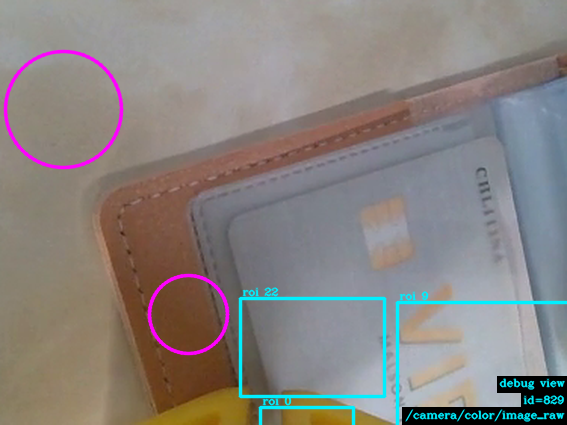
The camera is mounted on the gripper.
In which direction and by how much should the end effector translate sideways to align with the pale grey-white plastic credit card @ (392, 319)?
0.022 meters right or so.
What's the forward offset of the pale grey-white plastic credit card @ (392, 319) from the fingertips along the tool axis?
Still 0.015 meters.
